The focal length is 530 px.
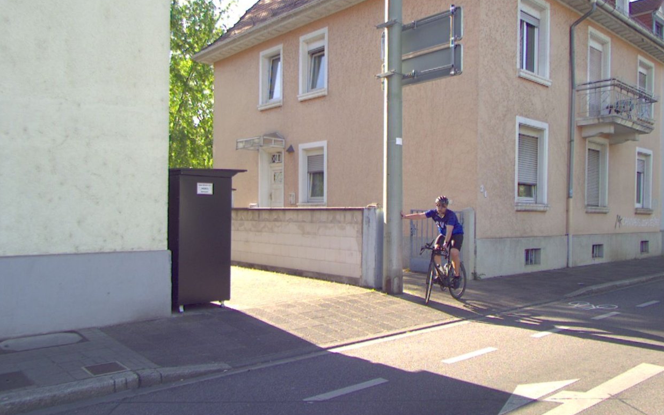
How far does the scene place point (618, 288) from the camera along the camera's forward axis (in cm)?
1189

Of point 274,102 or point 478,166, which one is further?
point 274,102

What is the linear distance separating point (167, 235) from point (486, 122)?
809cm

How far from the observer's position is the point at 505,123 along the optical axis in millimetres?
13120

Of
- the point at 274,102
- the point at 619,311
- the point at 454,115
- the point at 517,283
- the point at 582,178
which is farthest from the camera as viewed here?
the point at 274,102

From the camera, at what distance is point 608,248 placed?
1733 centimetres

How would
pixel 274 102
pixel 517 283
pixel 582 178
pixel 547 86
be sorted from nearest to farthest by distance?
1. pixel 517 283
2. pixel 547 86
3. pixel 582 178
4. pixel 274 102

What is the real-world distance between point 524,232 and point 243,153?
10.1 metres

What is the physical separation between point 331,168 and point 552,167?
6.08 m

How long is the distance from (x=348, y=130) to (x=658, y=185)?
42.3 feet

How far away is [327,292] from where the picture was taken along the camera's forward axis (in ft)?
29.9

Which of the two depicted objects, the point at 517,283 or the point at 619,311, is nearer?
the point at 619,311

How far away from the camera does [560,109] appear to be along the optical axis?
15094 mm

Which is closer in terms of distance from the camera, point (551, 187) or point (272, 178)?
point (551, 187)

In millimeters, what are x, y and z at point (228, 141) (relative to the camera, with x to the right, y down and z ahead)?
(-3919, -2406, 19995)

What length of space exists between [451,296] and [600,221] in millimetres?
9619

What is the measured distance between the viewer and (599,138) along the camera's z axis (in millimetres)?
17040

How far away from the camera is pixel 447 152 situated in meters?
13.0

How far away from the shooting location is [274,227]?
40.1 ft

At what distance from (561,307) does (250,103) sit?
510 inches

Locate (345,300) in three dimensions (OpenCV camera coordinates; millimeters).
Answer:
(209, 1451, 8589)

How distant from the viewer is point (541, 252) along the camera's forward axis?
47.5ft

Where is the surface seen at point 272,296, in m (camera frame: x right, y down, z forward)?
(-0.97, 1.38, 8.57)
